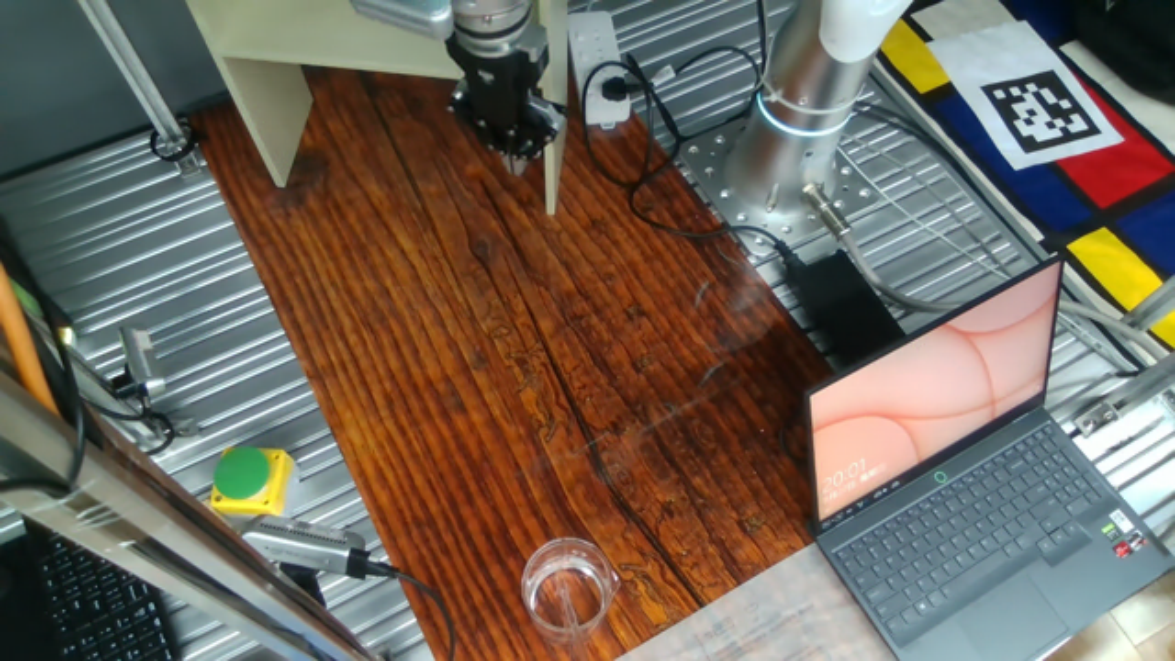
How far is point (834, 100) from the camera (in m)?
1.027
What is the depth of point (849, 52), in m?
0.958
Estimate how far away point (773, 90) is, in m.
1.054
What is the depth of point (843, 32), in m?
0.923
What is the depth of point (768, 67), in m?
1.051
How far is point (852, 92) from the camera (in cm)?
103.3
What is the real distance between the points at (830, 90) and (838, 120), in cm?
6.6
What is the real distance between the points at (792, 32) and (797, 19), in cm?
1.9
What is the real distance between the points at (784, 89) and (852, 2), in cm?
16.3
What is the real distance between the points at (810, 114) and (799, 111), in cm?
1.4
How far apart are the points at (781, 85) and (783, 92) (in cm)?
1.0
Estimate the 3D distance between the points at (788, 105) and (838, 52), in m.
0.105
